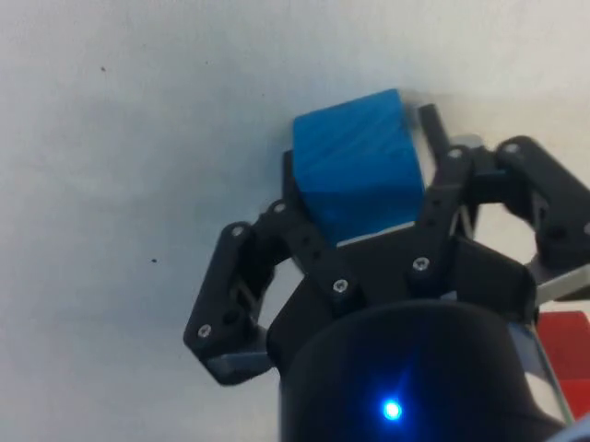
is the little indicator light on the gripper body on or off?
on, glowing blue

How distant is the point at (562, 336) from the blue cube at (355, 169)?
~7.3 inches.

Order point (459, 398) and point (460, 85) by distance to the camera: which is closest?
Point (459, 398).

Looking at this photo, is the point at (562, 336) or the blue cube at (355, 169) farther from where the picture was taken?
The point at (562, 336).

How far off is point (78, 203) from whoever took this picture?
~11.5 inches.

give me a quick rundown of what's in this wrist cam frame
A black two-finger gripper reaches in from the bottom, with its fingers on either side of a blue block. The surface underneath is pale and mostly bare, with a few small dark specks. Part of something red is visible at the lower right edge.

